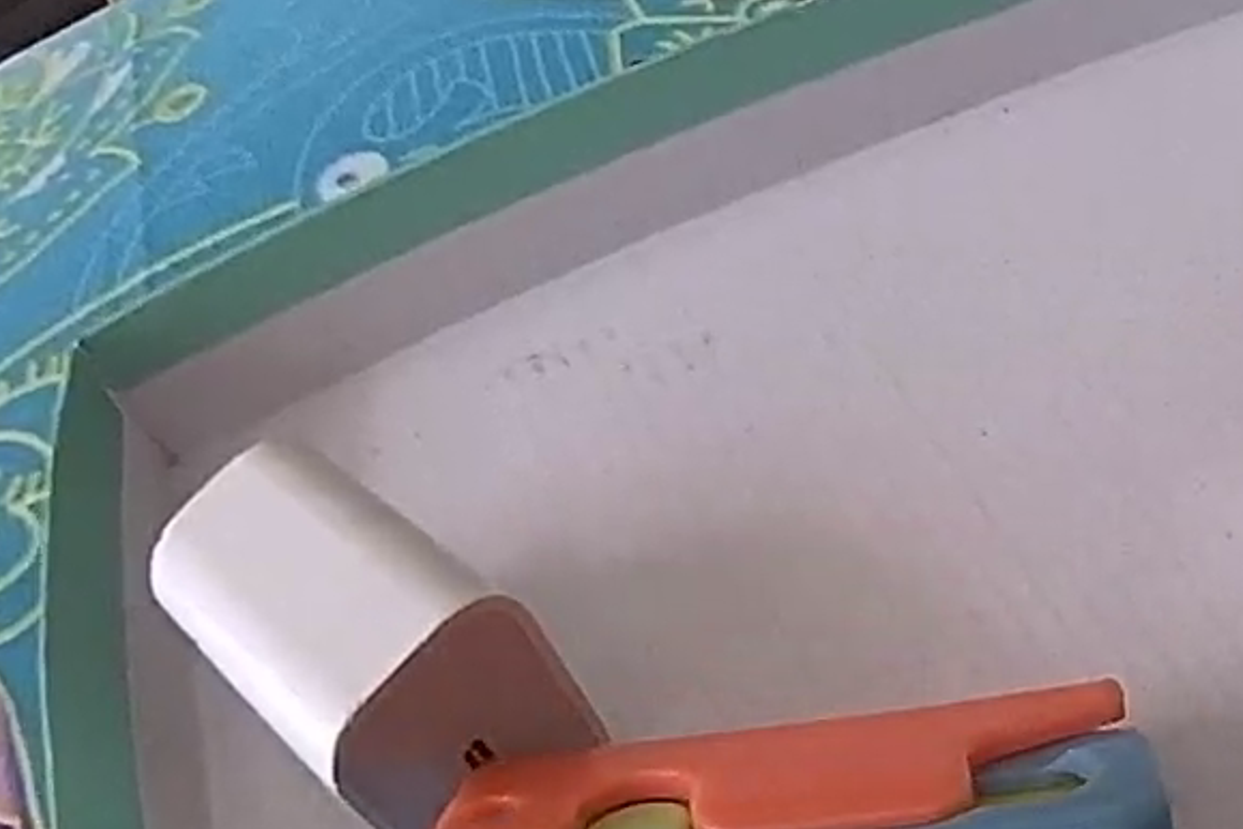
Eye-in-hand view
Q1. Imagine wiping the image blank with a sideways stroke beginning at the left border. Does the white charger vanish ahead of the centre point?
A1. Yes

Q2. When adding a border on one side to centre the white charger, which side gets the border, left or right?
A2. Left

